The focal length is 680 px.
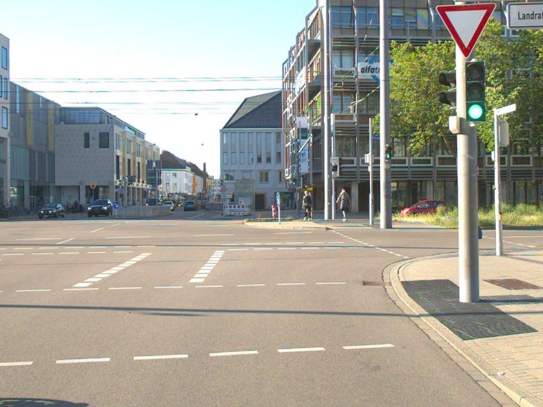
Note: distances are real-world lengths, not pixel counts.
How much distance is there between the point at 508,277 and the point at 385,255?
5187mm

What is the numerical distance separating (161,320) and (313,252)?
989 cm

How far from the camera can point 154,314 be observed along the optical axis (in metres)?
8.72

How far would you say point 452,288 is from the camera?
10909 mm

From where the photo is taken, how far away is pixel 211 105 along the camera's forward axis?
32392mm

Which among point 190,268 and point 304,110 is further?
point 304,110

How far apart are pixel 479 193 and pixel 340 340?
2587 inches

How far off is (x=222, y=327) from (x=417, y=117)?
51103 millimetres

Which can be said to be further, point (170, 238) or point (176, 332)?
point (170, 238)

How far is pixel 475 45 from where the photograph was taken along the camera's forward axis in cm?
946

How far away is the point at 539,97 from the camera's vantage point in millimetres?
56731

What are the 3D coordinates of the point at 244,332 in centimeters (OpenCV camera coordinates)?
(-30, 138, 767)

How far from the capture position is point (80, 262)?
15.8m

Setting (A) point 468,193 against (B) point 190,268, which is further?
(A) point 468,193

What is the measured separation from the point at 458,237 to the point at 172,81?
15.8 m

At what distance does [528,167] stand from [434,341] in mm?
62881

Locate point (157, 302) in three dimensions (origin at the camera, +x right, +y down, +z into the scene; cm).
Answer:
(-160, 133, 964)

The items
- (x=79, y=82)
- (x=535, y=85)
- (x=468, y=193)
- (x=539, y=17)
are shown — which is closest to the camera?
(x=539, y=17)

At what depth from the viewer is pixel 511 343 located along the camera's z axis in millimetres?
6907

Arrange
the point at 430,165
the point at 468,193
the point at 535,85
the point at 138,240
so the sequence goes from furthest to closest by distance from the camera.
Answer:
the point at 468,193 > the point at 430,165 > the point at 535,85 > the point at 138,240

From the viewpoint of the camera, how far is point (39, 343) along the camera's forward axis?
6.97m

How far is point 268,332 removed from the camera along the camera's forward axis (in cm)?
771

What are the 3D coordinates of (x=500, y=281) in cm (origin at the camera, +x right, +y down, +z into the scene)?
(401, 129, 1174)
